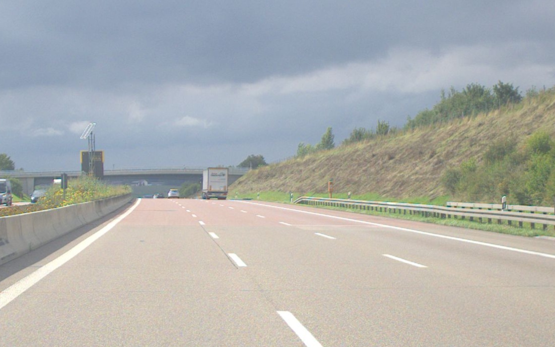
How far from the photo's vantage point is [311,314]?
20419mm

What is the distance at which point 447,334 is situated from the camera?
1835 cm

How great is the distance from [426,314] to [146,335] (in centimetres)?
469

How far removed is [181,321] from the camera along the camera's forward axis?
1921 cm

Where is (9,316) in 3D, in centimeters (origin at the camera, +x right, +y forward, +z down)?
(-305, 1946, 161)

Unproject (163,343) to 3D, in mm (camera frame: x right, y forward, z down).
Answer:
(-1108, 16731, 1646)

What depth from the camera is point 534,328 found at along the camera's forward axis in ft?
62.6

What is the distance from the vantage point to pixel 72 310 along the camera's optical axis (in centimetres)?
2062

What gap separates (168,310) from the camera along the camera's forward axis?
69.0 ft

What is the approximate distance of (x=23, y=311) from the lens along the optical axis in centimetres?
2041

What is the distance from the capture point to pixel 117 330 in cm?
1808

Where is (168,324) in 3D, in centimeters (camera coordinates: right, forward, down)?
(-121, 1897, 165)

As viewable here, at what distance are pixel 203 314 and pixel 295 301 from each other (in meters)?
3.10

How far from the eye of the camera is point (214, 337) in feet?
56.9

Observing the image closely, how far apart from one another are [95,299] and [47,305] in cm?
147

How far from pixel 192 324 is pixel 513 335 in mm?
3531

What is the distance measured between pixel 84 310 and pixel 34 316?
1213 millimetres

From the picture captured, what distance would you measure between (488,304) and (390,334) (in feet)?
16.6
